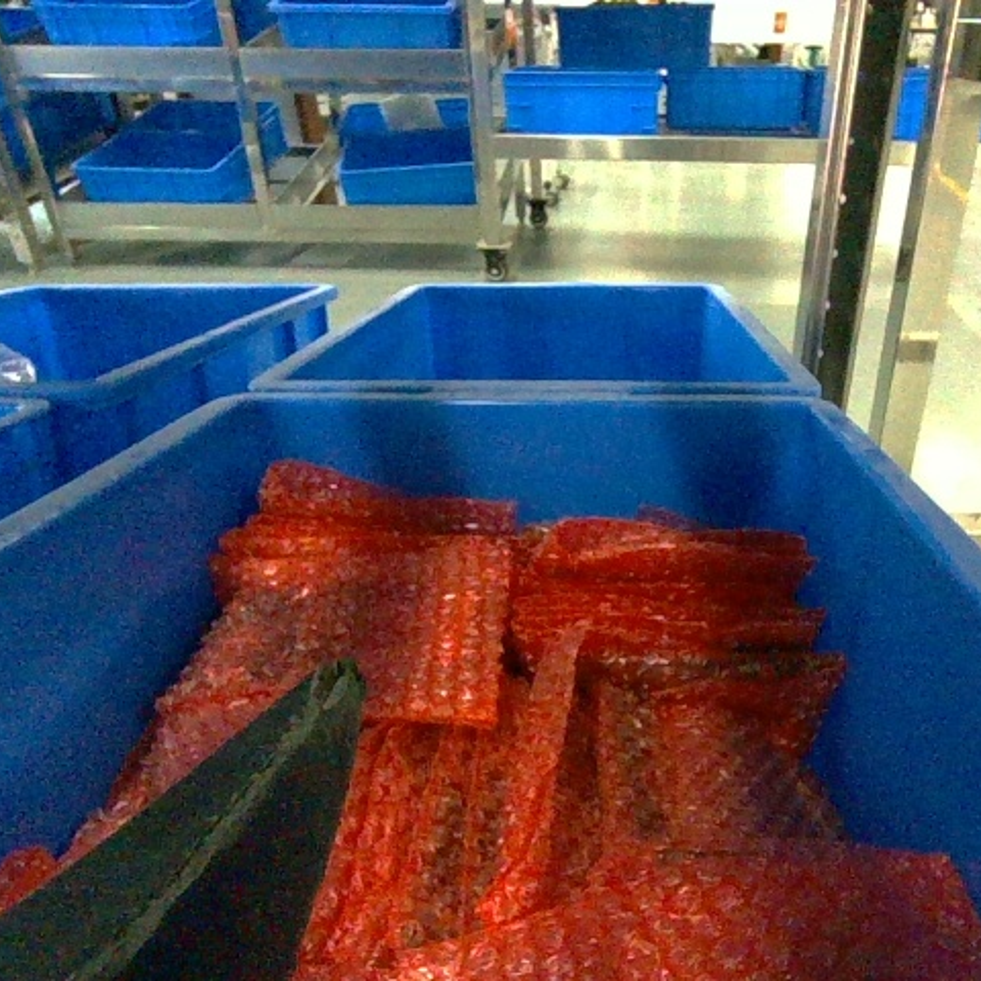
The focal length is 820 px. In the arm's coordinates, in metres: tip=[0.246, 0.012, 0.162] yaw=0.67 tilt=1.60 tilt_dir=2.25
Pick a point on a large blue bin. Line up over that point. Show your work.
Large blue bin: at (84, 591)
Spot straight below the gripper: below the image
Offset right in the image ≈ -0.217 m
Offset up in the image ≈ 0.181 m
Image right, in the arm's axes = (cos(yaw), sin(yaw)) = (cos(0.67), sin(0.67)) = (0.784, 0.621)
Image up, in the arm's axes = (-sin(yaw), cos(yaw)) = (-0.621, 0.784)
Move = offset right * image right + offset up * image up = -0.217 * (0.784, 0.621) + 0.181 * (-0.621, 0.784) = (-0.283, 0.007) m
Goal = tip + move = (0.246, 0.012) + (-0.283, 0.007) = (-0.037, 0.019) m
Length of the move = sqrt((-0.283)^2 + 0.007^2) = 0.283 m
Lined up already (within 0.02 m)? 0.283 >= 0.02, so no
